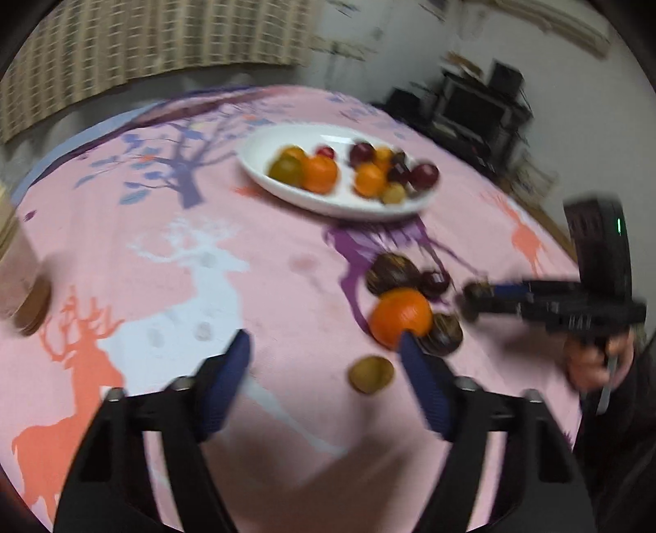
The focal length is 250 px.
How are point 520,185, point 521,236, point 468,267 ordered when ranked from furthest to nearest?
1. point 520,185
2. point 521,236
3. point 468,267

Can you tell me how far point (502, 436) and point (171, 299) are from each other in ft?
0.896

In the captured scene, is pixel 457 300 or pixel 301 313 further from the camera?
pixel 457 300

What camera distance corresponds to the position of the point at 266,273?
0.633ft

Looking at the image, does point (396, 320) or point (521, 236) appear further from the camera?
point (521, 236)

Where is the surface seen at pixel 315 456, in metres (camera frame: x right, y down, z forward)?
(-0.005, 0.104, 0.113)

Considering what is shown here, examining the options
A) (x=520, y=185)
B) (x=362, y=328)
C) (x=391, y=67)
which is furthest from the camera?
(x=391, y=67)

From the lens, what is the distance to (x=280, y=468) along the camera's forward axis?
105 mm

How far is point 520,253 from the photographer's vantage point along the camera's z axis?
29.1 cm

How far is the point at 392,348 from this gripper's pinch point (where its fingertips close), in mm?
59

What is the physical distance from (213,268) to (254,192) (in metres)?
0.109

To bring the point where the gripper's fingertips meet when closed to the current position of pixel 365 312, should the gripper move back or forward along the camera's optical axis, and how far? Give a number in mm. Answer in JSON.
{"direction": "forward", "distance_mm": 57}

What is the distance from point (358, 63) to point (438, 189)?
1.192m

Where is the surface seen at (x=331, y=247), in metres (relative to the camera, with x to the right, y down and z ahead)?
(0.006, -0.020, 0.224)

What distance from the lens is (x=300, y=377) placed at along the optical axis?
14.5cm

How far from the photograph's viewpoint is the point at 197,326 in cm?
15.2

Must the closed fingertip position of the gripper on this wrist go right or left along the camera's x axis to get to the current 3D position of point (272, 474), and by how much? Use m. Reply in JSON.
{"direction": "left", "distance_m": 0.028}

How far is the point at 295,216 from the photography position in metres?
0.239

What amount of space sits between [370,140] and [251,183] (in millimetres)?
231

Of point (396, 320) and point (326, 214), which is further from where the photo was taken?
point (326, 214)

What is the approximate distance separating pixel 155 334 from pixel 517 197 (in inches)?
60.27

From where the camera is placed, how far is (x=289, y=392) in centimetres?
13.7

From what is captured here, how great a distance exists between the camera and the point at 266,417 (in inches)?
4.88

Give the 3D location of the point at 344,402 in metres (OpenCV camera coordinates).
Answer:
(0.012, 0.081, 0.139)

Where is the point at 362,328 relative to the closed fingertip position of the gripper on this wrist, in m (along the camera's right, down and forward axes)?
(0.027, 0.007, 0.047)

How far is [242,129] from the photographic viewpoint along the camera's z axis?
39.0 cm

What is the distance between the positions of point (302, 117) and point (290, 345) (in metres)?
0.521
